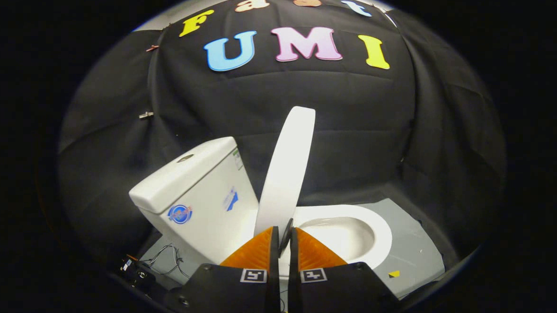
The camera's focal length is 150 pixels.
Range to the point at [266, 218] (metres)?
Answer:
0.138 metres.
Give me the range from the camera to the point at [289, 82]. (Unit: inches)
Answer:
28.2 inches.
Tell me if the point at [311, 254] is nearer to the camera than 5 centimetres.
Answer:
No.
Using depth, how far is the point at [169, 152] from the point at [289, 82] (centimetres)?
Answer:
95.8 centimetres.
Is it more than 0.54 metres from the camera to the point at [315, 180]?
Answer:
Yes.
